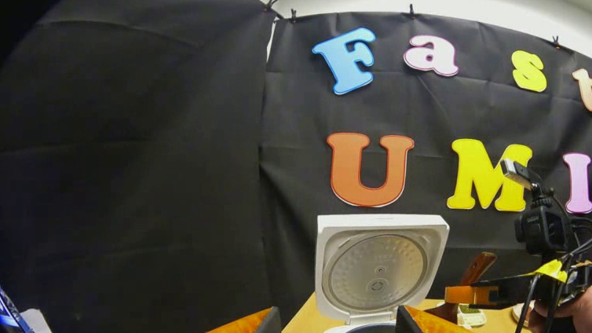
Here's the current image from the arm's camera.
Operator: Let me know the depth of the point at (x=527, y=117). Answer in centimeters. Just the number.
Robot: 62.0
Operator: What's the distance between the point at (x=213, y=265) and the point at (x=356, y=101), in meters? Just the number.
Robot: 0.820
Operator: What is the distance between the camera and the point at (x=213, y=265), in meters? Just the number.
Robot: 0.730
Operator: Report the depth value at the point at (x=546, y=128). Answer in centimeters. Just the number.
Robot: 58.1
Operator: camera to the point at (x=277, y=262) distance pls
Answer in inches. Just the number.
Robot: 35.4
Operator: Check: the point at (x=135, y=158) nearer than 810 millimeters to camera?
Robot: yes
